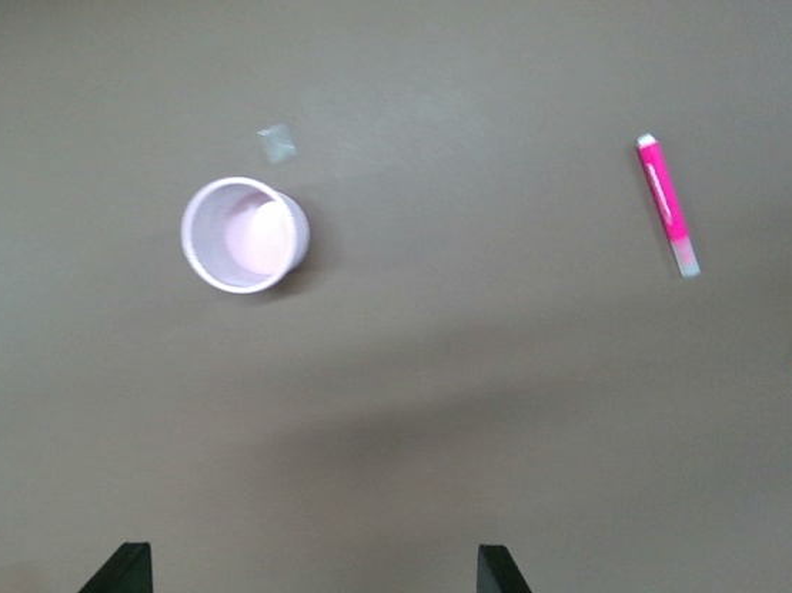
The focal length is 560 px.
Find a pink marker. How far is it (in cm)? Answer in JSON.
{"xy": [664, 204], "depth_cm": 49.5}
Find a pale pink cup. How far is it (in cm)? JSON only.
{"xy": [244, 235], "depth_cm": 52.6}
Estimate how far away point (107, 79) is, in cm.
50.6
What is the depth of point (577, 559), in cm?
58.2
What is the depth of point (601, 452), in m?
0.554
